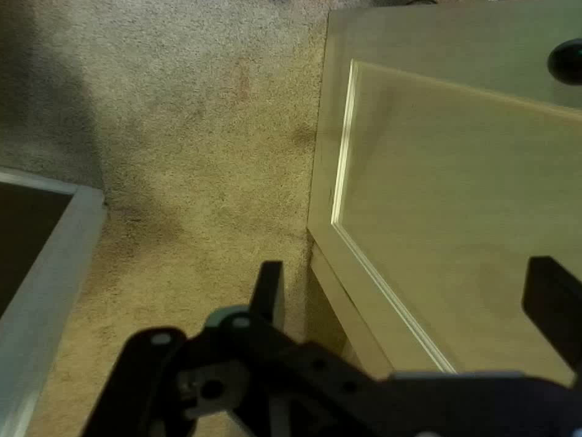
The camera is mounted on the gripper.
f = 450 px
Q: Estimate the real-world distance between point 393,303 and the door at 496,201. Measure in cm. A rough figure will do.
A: Around 35 cm.
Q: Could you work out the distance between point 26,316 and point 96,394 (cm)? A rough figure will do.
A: Around 89 cm.
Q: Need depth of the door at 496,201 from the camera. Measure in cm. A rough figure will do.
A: Around 57 cm.
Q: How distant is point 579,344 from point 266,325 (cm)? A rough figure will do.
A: Around 9 cm.
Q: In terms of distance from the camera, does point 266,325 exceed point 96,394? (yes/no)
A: No.
